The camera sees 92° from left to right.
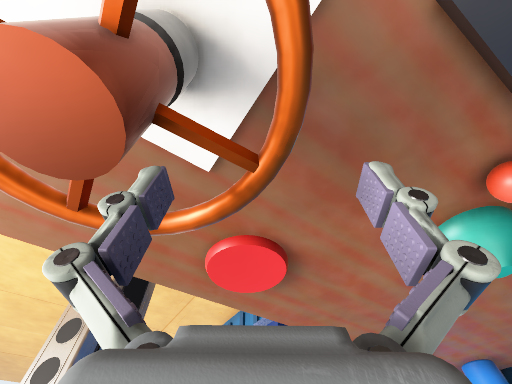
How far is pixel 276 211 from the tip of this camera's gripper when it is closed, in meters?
0.162

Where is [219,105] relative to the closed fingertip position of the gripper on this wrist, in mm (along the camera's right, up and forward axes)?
(-36, 70, 77)

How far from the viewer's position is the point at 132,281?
0.771 metres

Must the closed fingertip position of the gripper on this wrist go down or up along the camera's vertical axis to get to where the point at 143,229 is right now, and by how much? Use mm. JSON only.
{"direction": "down", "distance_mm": 24}

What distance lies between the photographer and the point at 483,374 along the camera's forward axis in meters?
0.573

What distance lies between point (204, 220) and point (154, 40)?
0.335 ft

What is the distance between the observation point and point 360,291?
1.336 feet

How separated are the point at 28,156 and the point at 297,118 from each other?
0.110m

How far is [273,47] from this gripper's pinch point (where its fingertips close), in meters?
0.117

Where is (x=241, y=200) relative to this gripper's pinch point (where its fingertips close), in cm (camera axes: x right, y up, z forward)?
(-1.3, -1.2, 0.8)

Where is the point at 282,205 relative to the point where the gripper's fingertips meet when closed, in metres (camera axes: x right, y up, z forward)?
(0.027, -0.023, 0.152)

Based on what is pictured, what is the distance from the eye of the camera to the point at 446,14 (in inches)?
7.16

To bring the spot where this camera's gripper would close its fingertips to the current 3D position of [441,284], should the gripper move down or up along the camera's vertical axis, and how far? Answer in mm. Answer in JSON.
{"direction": "down", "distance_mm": 34}

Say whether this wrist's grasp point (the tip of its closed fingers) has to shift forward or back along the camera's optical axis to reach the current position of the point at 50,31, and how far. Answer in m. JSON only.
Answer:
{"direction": "back", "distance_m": 0.067}

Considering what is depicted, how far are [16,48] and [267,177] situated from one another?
0.106 metres

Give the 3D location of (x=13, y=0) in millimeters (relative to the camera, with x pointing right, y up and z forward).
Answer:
(-169, 133, 171)

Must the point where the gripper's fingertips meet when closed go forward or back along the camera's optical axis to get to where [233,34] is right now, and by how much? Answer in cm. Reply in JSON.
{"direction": "forward", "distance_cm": 4.5}

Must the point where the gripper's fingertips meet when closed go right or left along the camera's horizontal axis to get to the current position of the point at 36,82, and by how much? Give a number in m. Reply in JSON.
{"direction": "left", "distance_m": 0.072}

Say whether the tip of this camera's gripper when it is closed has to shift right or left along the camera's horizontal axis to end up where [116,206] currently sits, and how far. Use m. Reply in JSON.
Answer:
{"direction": "left", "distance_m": 0.064}

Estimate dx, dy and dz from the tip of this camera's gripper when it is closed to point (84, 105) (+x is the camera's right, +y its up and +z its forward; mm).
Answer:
(-61, 22, -59)
